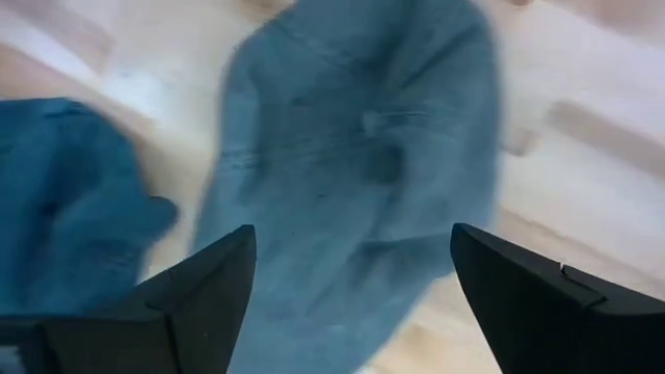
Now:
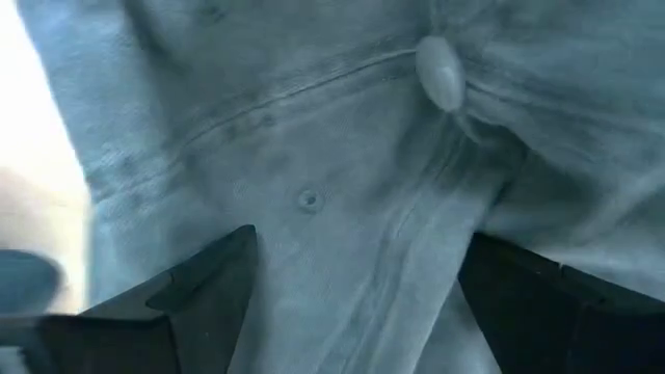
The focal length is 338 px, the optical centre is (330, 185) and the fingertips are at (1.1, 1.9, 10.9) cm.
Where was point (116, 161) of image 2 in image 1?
[234, 150]
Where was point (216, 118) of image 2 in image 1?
[280, 149]
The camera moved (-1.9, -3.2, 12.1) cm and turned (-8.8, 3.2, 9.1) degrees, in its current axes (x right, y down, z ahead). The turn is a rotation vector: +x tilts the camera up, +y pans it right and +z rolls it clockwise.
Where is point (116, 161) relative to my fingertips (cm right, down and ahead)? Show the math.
In image 1: (234, 150)
Lens distortion: small
Without the rotation = (234, 150) rotated by (8.8, -3.2, -9.1) degrees = (202, 113)
Disparity in x = 202 - 116 = 86 px
Pixels from centre = 202 - 330 = -128 px
Depth = (focal length * move right - pixels from centre * move ahead) / disparity = (338 * (-1.9) - (-128) * 12.1) / 86 = (-642.2 - (-1548.8)) / 86 = 906.6 / 86 = 10.5 cm
Right of the camera = (x - centre x) * depth / focal length = (116 - 330) * 10.5 / 338 = -6.6 cm
Down from the camera = (y - centre y) * depth / focal length = (161 - 185) * 10.5 / 338 = -0.7 cm
From the fingertips = (right, down, depth) - fingertips = (-6.6, -0.7, 10.5) - (1.1, 1.9, 10.9) = (-7.7, -2.6, -0.4) cm
Between the fingers? no
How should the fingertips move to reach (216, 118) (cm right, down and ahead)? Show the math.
In image 1: (280, 149)
Lens distortion: small
Without the rotation = (280, 149) rotated by (8.8, -3.2, -9.1) degrees = (249, 105)
Disparity in x = 249 - 216 = 33 px
Pixels from centre = 249 - 330 = -81 px
Depth = (focal length * move right - pixels from centre * move ahead) / disparity = (338 * (-1.9) - (-81) * 12.1) / 33 = (-642.2 - (-980.1)) / 33 = 337.9 / 33 = 10.2 cm
Right of the camera = (x - centre x) * depth / focal length = (216 - 330) * 10.2 / 338 = -3.4 cm
Down from the camera = (y - centre y) * depth / focal length = (118 - 185) * 10.2 / 338 = -2.0 cm
From the fingertips = (right, down, depth) - fingertips = (-3.4, -2.0, 10.2) - (1.1, 1.9, 10.9) = (-4.5, -3.9, -0.7) cm
Between the fingers? no
